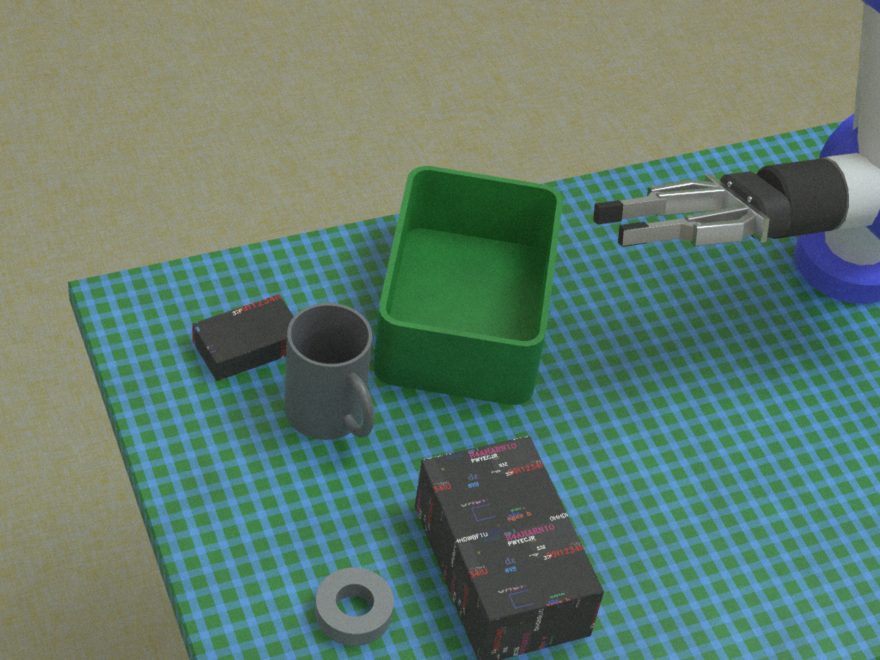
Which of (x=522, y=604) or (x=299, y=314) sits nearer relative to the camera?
(x=522, y=604)

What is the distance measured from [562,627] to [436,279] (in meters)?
0.42

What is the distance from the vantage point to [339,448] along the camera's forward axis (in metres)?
1.58

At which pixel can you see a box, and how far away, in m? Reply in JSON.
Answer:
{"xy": [243, 337], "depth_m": 1.622}

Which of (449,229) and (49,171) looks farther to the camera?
(49,171)

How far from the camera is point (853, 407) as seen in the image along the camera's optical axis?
1.67 metres

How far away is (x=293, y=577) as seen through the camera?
4.874 feet

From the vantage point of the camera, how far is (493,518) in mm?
1460

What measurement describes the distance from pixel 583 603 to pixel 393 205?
1380mm

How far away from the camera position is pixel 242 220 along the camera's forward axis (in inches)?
105.38

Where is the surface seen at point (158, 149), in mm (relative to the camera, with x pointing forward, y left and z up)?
(2764, 444, 285)

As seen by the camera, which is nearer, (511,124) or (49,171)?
(49,171)

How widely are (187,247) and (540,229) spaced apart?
1003 mm

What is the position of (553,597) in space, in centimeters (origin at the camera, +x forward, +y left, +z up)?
(141.3, -9.1, -21.6)

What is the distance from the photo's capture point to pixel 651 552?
153.8cm

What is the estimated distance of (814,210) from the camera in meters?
1.53

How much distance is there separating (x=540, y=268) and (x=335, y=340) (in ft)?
0.86

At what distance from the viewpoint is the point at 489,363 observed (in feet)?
5.23
